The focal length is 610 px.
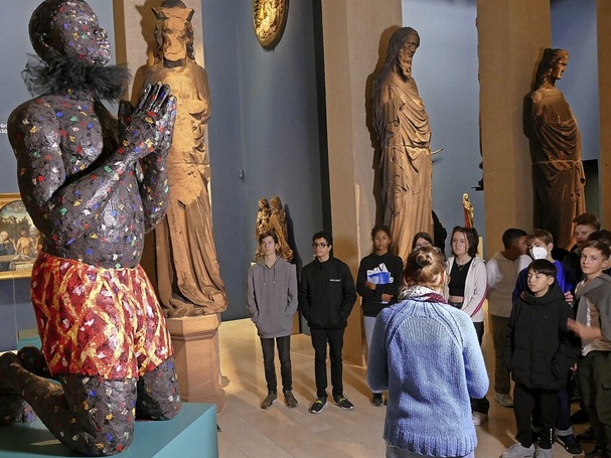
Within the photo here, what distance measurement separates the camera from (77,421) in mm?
2033

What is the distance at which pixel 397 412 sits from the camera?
8.59 feet

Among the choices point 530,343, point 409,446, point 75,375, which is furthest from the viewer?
point 530,343

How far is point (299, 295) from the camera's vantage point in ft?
18.5

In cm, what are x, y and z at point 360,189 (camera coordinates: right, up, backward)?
(65, 46, -726)

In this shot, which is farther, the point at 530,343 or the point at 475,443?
the point at 530,343

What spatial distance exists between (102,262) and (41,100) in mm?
599

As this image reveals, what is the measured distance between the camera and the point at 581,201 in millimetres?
7284

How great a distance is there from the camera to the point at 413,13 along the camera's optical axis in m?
11.8

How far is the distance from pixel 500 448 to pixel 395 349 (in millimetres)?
2291

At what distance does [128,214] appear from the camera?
7.15 ft

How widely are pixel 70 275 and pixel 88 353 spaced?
0.27 m

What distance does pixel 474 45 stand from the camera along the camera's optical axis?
40.9 feet

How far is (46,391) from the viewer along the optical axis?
2.19 meters

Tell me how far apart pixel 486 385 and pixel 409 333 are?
385mm

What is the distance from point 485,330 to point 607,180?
2.81 m

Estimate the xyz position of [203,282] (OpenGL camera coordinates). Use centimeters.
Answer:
(-89, -47, -539)

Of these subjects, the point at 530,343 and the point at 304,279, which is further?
the point at 304,279

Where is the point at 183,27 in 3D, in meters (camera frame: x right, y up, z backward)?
(-1.02, 1.69, -5.16)

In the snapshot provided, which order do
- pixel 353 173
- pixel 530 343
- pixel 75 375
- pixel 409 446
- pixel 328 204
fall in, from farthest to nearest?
1. pixel 328 204
2. pixel 353 173
3. pixel 530 343
4. pixel 409 446
5. pixel 75 375

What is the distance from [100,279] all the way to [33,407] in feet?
1.76

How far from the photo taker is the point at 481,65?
315 inches

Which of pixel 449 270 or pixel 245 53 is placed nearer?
pixel 449 270
